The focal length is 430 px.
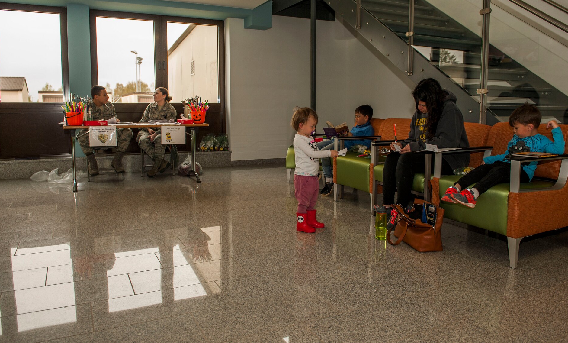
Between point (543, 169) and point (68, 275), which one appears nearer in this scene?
point (68, 275)

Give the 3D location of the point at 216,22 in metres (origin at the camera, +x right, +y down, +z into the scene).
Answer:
(-1.16, -2.56, 7.44)

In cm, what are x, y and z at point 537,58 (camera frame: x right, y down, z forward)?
(212, -94, 364)

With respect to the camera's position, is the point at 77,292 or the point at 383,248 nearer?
the point at 77,292

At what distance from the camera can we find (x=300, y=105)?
8.06 metres

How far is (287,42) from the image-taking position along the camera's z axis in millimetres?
7781

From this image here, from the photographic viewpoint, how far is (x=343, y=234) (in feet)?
11.0

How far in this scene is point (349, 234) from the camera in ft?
11.0

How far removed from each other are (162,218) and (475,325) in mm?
2695

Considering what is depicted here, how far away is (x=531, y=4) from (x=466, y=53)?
827 millimetres

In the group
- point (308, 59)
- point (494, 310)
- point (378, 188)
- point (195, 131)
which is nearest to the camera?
point (494, 310)

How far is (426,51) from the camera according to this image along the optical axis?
4.44 meters

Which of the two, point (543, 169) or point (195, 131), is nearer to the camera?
point (543, 169)

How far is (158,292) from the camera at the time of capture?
2276 millimetres

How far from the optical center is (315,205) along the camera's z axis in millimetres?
3685

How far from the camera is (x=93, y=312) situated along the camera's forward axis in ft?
6.74

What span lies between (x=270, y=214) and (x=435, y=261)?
5.36ft

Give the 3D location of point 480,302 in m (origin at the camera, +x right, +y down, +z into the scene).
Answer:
(0.98, 0.65, 2.17)

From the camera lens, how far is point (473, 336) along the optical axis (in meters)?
1.84

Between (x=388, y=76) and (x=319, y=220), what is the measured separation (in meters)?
4.28

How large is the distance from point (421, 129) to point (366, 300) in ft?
6.44

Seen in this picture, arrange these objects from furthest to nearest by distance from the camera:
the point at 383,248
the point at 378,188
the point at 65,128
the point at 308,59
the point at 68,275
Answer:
the point at 308,59 > the point at 65,128 > the point at 378,188 > the point at 383,248 > the point at 68,275

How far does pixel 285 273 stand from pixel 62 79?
565 centimetres
